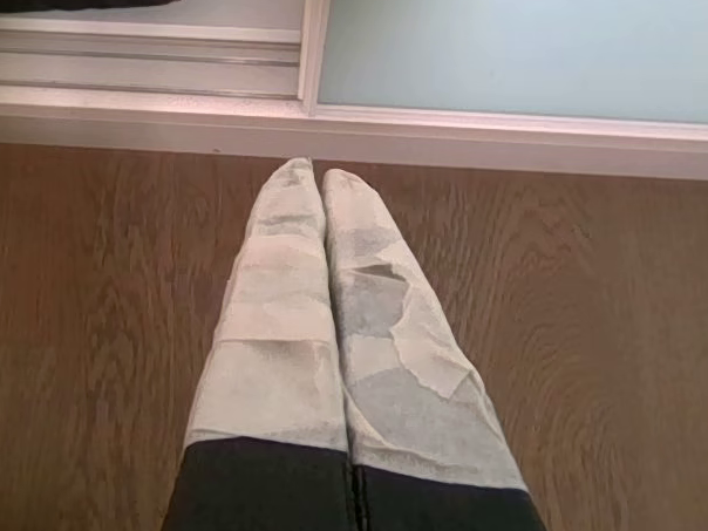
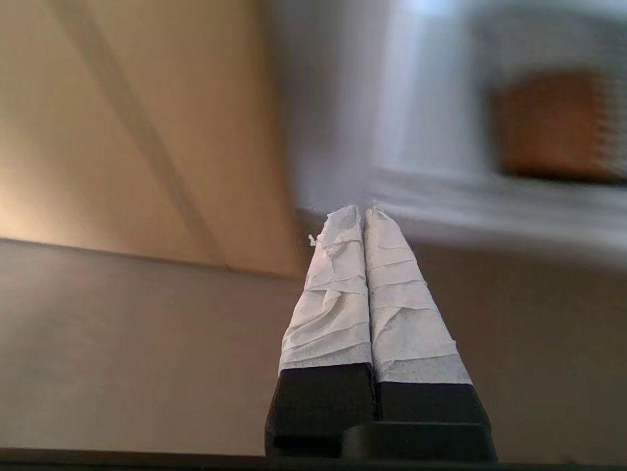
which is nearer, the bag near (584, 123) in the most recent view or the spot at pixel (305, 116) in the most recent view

Looks like the spot at pixel (305, 116) in the most recent view.

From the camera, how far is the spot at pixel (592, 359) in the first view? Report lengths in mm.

That's 784 mm.

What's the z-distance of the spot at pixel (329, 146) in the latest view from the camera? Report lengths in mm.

Around 620 mm.

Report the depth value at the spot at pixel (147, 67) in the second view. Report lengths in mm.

393 mm.

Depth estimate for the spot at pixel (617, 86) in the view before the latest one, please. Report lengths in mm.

About 716 mm.

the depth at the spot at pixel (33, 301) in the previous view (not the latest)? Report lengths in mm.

The camera is 716 mm from the spot at pixel (33, 301) in the previous view (not the latest).

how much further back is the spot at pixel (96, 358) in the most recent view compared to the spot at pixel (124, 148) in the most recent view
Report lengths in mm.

Something like 222 mm.

